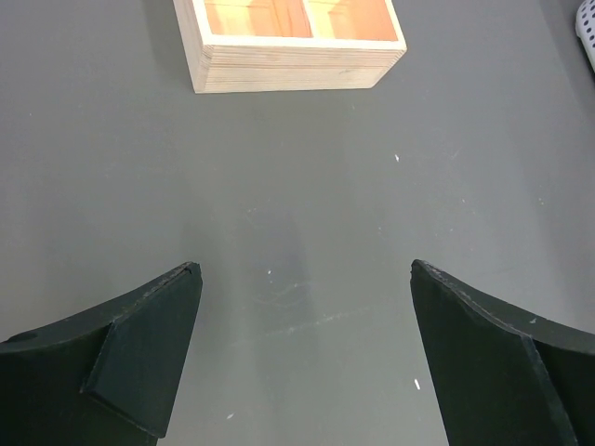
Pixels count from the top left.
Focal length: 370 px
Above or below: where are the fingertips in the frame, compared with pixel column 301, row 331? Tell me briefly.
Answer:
In the frame, the fingertips are above pixel column 301, row 331.
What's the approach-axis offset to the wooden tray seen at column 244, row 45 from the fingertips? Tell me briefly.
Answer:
0.156 m.
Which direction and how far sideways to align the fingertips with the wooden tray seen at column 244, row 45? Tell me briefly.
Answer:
Close to 0.035 m to the left.
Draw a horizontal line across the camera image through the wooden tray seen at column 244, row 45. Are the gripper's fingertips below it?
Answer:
Yes.
